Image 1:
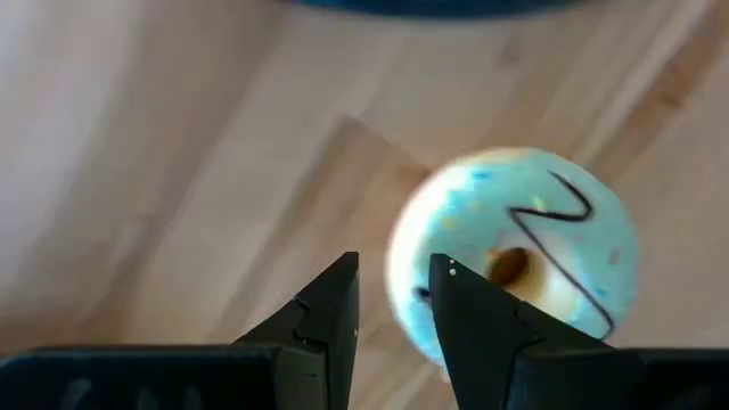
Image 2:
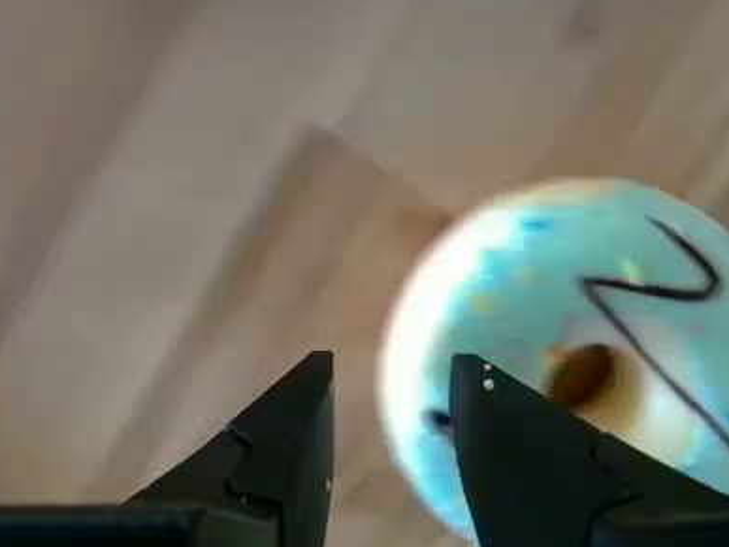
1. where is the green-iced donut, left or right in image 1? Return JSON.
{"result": "right"}
